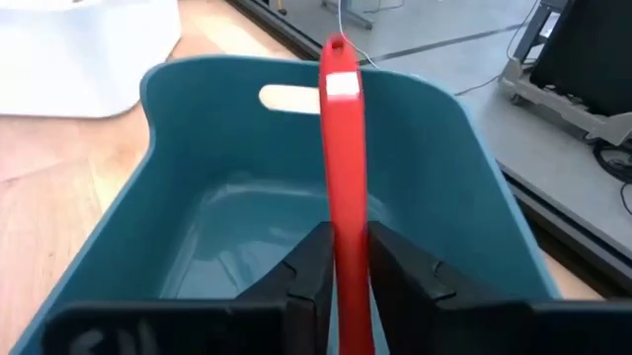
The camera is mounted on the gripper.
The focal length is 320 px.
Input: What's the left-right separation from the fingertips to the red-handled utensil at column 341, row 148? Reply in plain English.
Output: Looks like 0.4cm to the left.
